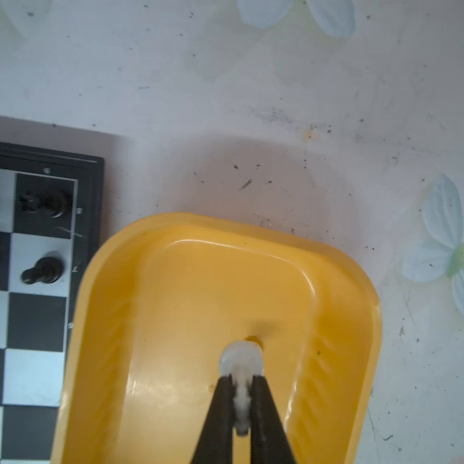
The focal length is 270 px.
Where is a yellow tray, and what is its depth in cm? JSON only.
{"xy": [123, 317], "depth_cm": 18.4}
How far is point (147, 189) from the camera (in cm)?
19.3
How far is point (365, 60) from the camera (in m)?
0.202
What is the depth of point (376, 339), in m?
0.150
